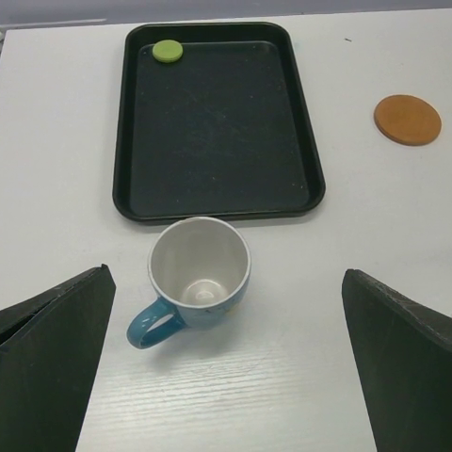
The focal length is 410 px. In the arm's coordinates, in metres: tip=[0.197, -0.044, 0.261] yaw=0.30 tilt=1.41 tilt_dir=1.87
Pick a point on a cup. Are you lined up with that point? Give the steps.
Cup: pixel (199, 258)
Going straight down, the gripper lands at: (229, 389)
Offset right in the picture ≈ -0.031 m
Offset up in the picture ≈ 0.109 m
Picture right, in the arm's axes = (cos(yaw), sin(yaw)) = (cos(0.30), sin(0.30)) = (0.955, 0.296)
Picture up, in the arm's axes = (-sin(yaw), cos(yaw)) = (-0.296, 0.955)
Move = offset right × picture right + offset up × picture up = -0.031 × (0.955, 0.296) + 0.109 × (-0.296, 0.955) = (-0.062, 0.095) m
New position = tip + move = (0.197, -0.044) + (-0.062, 0.095) = (0.135, 0.051) m
Length of the move = √((-0.062)² + 0.095²) = 0.113 m
Lined up (within 0.02 m)? 0.113 ≥ 0.02, so no
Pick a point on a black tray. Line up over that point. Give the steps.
Black tray: pixel (217, 159)
Going straight down, the gripper lands at: (229, 389)
Offset right in the picture ≈ -0.022 m
Offset up in the picture ≈ 0.268 m
Picture right, in the arm's axes = (cos(yaw), sin(yaw)) = (cos(0.30), sin(0.30)) = (0.955, 0.296)
Picture up, in the arm's axes = (-sin(yaw), cos(yaw)) = (-0.296, 0.955)
Move = offset right × picture right + offset up × picture up = -0.022 × (0.955, 0.296) + 0.268 × (-0.296, 0.955) = (-0.100, 0.249) m
New position = tip + move = (0.197, -0.044) + (-0.100, 0.249) = (0.097, 0.205) m
Length of the move = √((-0.100)² + 0.249²) = 0.268 m
Already lined up (within 0.02 m)? 0.268 ≥ 0.02, so no
